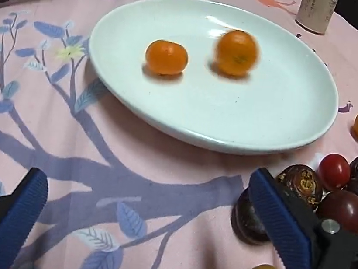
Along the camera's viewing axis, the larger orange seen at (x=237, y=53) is 25.7 centimeters out.
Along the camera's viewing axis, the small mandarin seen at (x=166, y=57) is 23.5 centimeters out.
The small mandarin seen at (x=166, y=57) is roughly 3.9 centimeters across.
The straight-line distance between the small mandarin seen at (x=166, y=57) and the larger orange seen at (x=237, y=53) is 7.8 centimeters.
